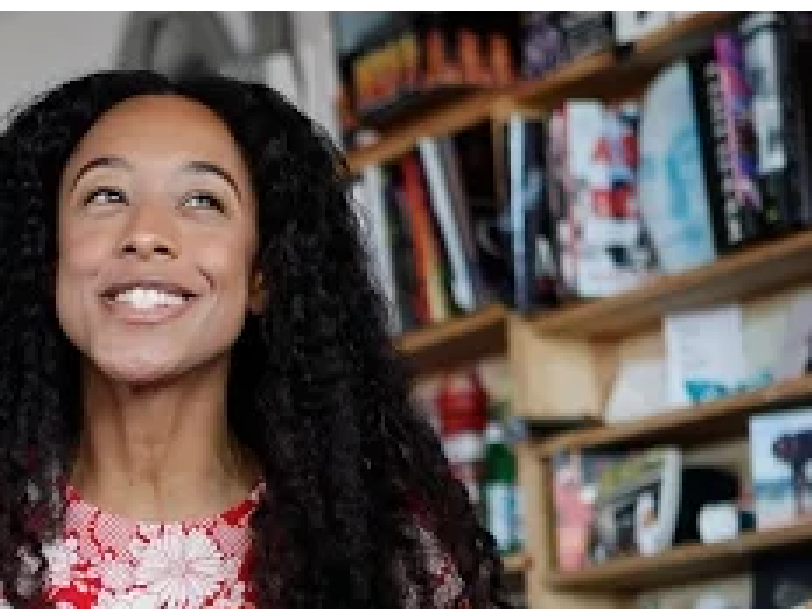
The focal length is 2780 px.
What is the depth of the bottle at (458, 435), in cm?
415.6
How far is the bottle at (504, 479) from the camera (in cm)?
402.3
